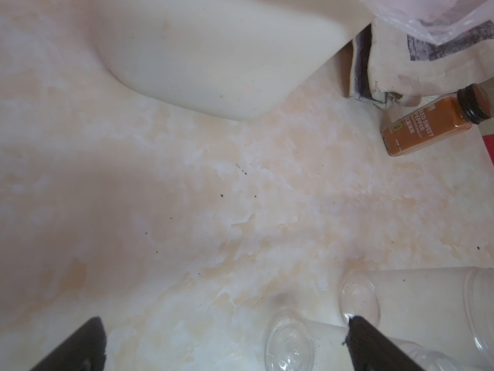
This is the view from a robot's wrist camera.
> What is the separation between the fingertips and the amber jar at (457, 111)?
35.3 cm
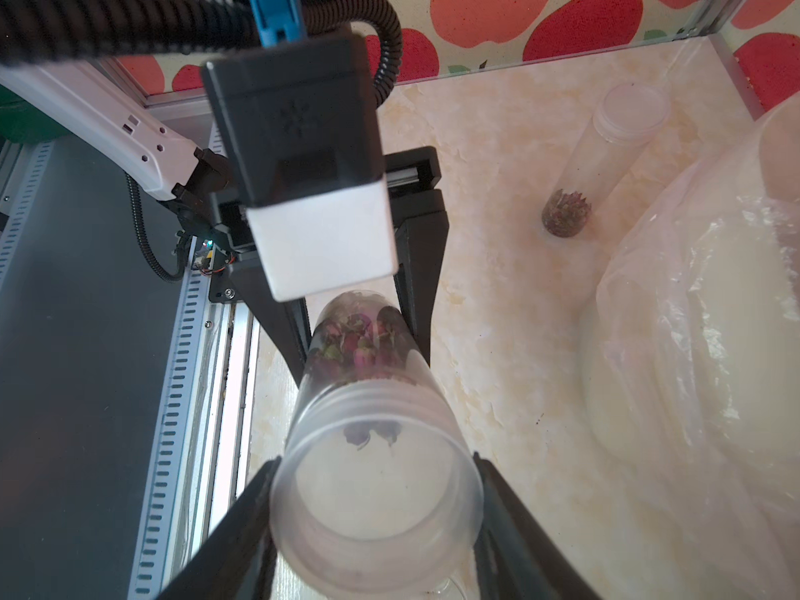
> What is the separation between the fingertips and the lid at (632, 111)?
35.8 cm
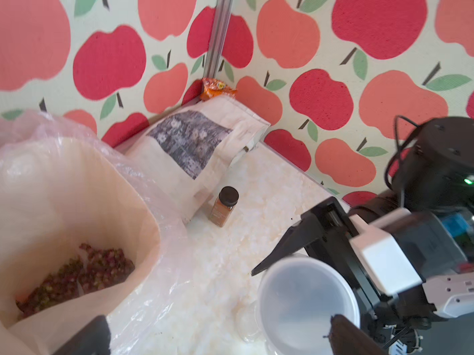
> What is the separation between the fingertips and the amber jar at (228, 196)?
39.9 cm
